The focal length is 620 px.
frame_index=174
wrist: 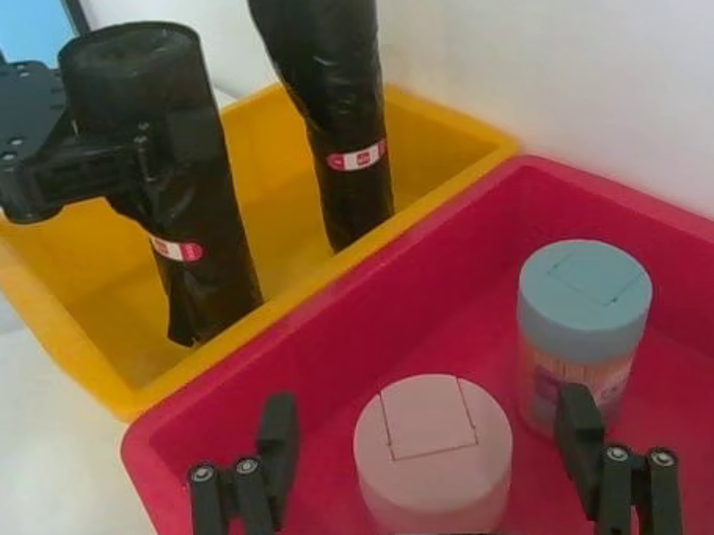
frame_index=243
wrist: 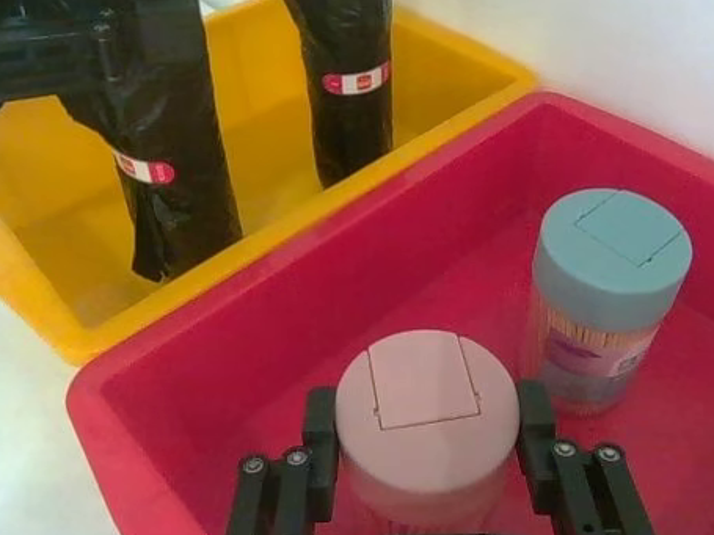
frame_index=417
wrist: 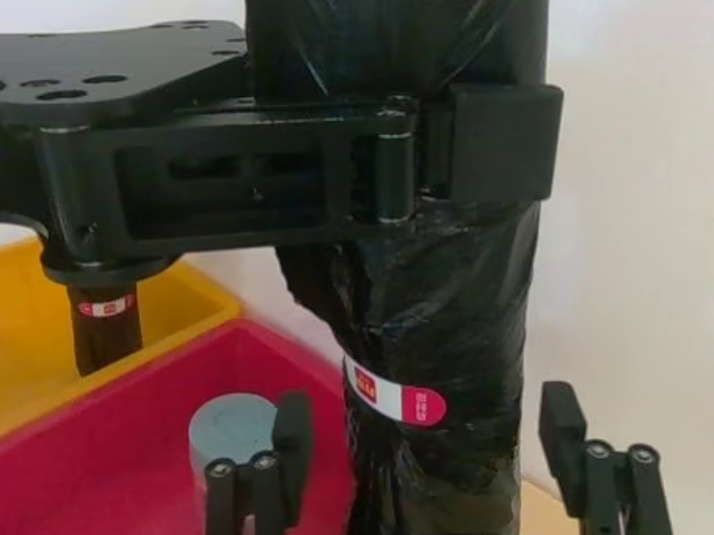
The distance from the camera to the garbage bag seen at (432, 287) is 4.3 inches.
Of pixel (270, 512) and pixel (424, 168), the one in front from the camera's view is pixel (424, 168).
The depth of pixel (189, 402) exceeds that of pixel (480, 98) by 12.9 inches.
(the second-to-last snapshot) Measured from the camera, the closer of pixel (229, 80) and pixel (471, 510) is pixel (471, 510).
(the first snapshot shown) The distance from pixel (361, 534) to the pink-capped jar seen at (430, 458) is 3.7 inches.
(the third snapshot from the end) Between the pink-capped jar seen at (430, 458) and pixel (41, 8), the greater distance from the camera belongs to pixel (41, 8).
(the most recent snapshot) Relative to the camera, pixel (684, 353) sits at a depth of 10.0 inches.
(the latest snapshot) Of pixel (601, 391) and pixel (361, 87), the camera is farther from pixel (601, 391).
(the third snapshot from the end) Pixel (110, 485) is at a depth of 11.5 inches.
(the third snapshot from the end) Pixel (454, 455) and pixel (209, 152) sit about 6.0 inches from each other.
